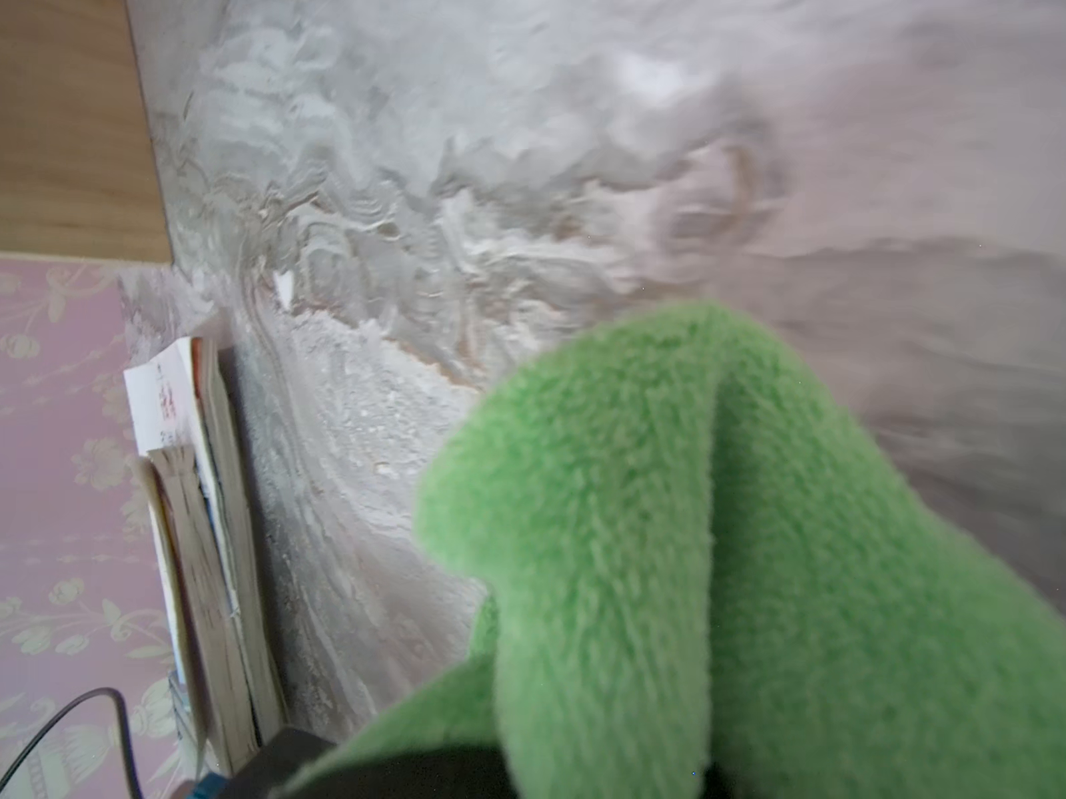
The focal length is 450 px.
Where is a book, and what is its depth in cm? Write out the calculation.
Pixel: (181, 411)
Edge pixels: (157, 551), (253, 534)
Size in the image = √((253 - 157)² + (551 - 534)²) = 97 px
Physical size ≈ 5.4 cm
Distance = focal length · physical size / size in the image = 450 · 5.4 / 97 = 25.1 cm
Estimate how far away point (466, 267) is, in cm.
14.0
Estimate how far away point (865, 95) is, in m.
0.078
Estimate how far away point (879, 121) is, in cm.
7.7
